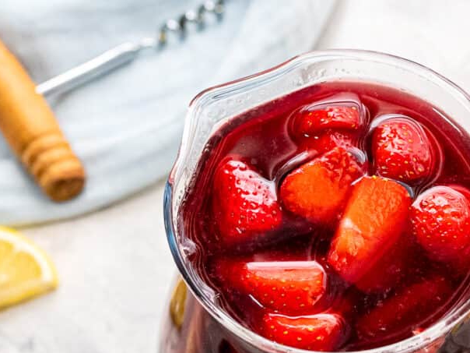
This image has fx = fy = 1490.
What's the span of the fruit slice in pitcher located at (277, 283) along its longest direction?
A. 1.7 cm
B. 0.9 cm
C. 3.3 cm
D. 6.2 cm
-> C.
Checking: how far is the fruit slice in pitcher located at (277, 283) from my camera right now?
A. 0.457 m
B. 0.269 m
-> A.
